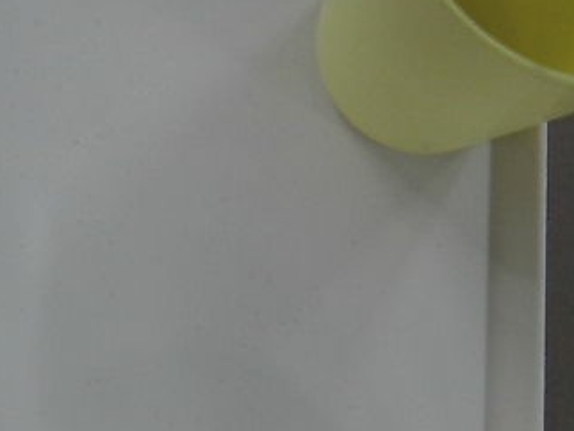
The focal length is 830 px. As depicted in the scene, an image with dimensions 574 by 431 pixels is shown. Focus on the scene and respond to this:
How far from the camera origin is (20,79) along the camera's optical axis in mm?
210

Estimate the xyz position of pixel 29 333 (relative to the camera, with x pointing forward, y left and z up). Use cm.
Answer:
(19.9, 6.3, -2.9)

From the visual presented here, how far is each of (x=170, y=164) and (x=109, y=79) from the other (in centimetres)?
2.7

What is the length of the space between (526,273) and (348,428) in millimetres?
64

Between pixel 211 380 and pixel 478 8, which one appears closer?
pixel 211 380

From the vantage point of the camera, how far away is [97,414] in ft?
0.653

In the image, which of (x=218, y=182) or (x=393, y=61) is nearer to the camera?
(x=393, y=61)

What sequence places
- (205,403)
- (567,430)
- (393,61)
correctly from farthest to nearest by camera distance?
(567,430), (205,403), (393,61)

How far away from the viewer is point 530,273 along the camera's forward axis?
0.734 ft

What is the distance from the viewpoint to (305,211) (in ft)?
0.723

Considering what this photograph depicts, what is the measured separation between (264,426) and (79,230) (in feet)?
0.223

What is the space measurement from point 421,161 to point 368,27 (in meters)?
0.060

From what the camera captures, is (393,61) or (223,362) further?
(223,362)

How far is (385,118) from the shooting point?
0.673ft

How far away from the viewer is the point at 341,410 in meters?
0.213

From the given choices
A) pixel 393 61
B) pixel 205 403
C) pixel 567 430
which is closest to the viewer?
pixel 393 61

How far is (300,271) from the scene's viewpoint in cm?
21.7

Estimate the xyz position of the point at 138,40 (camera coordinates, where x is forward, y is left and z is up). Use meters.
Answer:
(0.219, 0.039, 0.045)

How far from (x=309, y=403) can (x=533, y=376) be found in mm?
60

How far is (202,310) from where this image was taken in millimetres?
210

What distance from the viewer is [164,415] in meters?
0.203

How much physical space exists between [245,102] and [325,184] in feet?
0.099

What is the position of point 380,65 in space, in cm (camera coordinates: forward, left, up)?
(18.4, -2.0, 3.3)
